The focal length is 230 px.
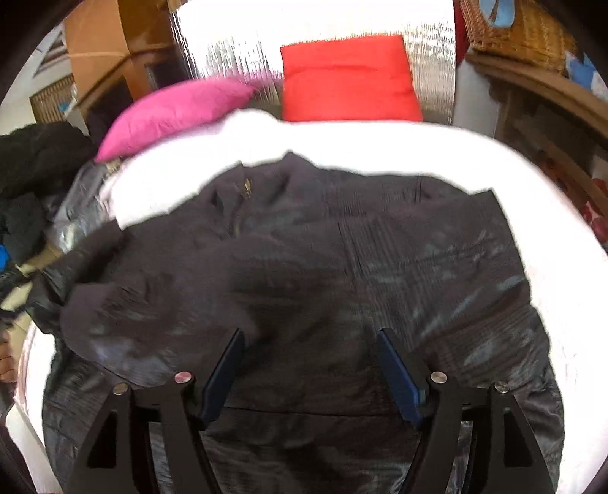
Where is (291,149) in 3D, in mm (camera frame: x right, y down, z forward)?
(-26, -193, 349)

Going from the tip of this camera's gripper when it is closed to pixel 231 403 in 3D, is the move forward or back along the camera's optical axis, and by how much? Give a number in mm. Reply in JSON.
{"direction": "back", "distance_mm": 25}

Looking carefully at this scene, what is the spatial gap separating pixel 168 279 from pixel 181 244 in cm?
4.2

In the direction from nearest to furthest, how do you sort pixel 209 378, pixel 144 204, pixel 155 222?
pixel 209 378 → pixel 155 222 → pixel 144 204

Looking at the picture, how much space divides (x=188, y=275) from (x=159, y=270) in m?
0.041

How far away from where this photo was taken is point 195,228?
20.7 cm

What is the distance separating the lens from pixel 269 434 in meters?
0.092

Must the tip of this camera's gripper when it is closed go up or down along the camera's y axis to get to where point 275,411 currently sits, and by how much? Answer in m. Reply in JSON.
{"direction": "down", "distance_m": 0.036}

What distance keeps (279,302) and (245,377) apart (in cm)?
4.9

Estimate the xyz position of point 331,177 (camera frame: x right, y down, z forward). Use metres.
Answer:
(0.023, -0.088, 0.218)

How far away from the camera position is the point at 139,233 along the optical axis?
9.26 inches

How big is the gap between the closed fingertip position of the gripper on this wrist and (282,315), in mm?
18

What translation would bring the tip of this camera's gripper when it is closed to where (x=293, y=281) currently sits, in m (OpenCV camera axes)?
(-0.009, -0.027, 0.016)

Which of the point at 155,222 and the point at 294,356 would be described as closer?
the point at 294,356

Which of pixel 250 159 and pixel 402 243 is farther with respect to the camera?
pixel 250 159

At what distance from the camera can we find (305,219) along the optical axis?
7.06 inches

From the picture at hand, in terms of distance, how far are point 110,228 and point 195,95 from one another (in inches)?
13.40

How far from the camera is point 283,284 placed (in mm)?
145

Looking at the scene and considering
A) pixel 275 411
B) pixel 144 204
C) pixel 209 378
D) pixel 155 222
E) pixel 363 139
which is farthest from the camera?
pixel 144 204

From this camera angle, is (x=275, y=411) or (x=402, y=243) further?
(x=402, y=243)

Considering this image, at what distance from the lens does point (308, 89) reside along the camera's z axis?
0.481 metres

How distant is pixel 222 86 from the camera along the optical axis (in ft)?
1.365

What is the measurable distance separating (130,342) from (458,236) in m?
0.250

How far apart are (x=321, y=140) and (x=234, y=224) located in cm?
25.7

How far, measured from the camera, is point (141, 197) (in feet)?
1.306

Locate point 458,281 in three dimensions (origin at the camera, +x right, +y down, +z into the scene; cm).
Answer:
(9.2, 0.9, 12.2)

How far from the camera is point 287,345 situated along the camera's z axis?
0.402 feet
